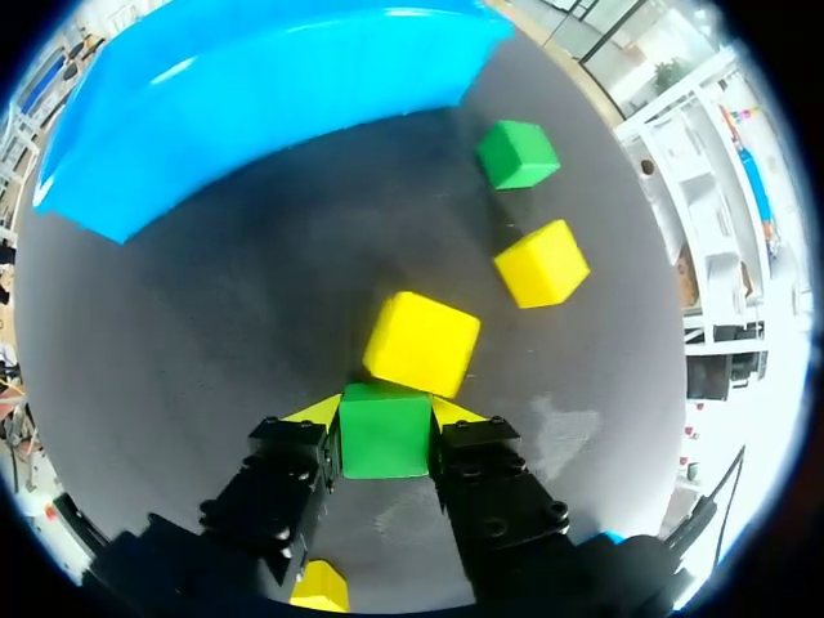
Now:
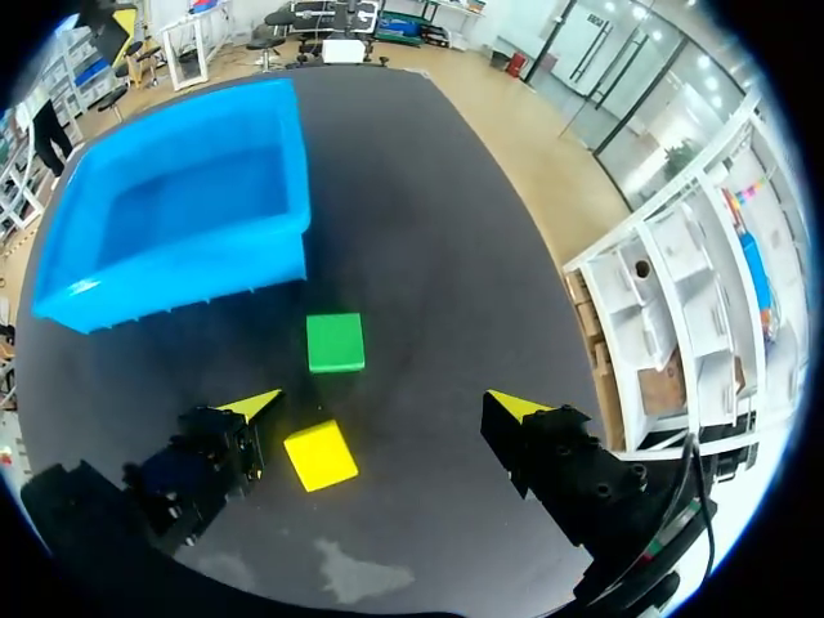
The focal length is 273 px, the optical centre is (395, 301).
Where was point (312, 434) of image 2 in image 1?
[552, 227]
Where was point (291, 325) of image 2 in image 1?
[457, 147]
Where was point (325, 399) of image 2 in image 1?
[513, 215]
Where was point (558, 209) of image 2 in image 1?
hidden
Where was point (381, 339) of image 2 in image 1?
hidden
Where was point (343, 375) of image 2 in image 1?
[522, 190]
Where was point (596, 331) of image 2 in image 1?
hidden
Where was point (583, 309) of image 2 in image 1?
hidden
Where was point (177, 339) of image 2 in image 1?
[301, 180]
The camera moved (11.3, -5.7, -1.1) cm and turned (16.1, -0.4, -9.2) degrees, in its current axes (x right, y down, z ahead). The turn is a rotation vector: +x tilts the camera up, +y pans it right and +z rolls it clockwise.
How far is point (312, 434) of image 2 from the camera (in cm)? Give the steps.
Same point in image 1: (552, 227)
Lens distortion: too large to triangulate
Depth ≈ 11.8 cm
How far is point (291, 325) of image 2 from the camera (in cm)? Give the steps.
Same point in image 1: (457, 147)
Lens distortion: too large to triangulate
Depth ≈ 16.4 cm
